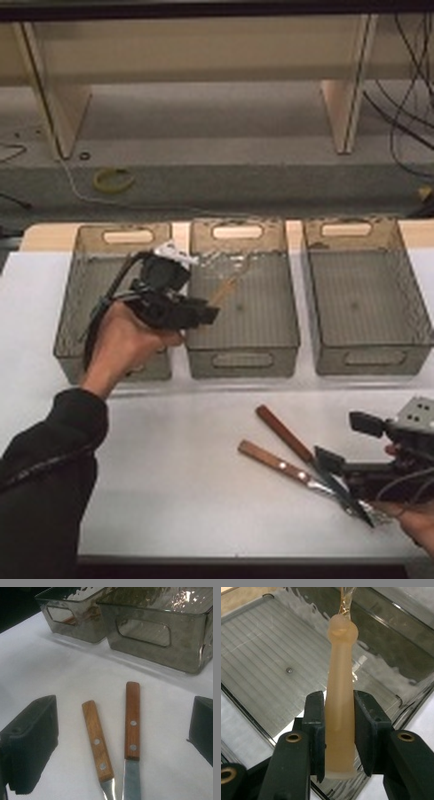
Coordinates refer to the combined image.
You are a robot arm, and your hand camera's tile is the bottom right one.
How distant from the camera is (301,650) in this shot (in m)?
0.26

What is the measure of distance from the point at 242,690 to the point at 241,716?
0.107 ft

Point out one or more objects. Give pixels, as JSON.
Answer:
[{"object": "handle", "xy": [340, 654]}]

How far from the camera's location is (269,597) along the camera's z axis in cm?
29.0

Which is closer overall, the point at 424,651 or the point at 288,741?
the point at 288,741

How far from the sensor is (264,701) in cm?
21.5

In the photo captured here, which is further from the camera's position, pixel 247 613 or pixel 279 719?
pixel 247 613

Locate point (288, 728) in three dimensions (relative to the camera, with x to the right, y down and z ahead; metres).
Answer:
(-0.042, 0.038, 0.205)

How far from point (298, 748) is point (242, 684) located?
183 millimetres

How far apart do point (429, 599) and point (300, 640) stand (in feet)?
0.75

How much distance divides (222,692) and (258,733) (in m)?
0.07

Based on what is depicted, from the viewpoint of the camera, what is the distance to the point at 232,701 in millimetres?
210

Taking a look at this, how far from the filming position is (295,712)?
8.47 inches

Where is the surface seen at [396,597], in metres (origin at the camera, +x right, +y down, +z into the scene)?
(0.120, -0.166, 0.337)

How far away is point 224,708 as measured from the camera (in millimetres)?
205

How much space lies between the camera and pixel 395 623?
0.21 m

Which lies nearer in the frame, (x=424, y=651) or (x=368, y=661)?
(x=424, y=651)

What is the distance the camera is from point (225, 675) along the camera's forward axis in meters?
0.22
